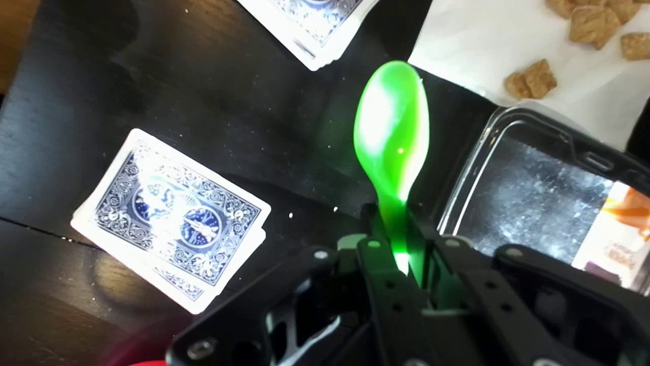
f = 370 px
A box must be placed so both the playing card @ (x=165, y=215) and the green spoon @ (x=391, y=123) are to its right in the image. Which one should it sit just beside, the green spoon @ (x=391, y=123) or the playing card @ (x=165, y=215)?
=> The playing card
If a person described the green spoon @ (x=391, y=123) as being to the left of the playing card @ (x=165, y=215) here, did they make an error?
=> Yes
